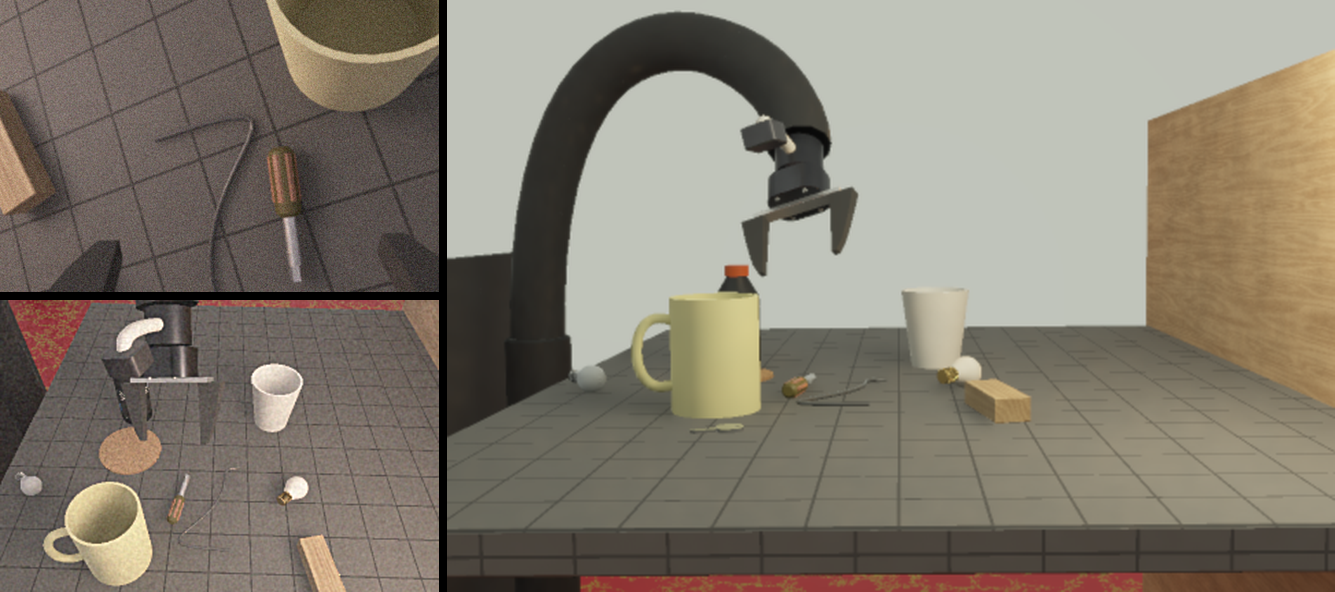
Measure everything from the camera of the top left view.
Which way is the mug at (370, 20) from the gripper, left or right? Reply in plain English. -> Relative to my fingers, the mug at (370, 20) is on my right.
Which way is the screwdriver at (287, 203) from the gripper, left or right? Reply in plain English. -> Relative to my fingers, the screwdriver at (287, 203) is on my right.
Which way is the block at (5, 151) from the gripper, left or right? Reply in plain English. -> Relative to my fingers, the block at (5, 151) is on my left.
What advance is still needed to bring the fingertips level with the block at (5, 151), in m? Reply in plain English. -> For the fingertips to be even with the block at (5, 151), the arm must advance 0.162 metres.
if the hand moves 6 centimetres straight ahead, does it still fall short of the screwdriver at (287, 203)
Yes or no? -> yes
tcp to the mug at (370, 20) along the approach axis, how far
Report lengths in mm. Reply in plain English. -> The approach depth from the fingertips to the mug at (370, 20) is about 161 millimetres.
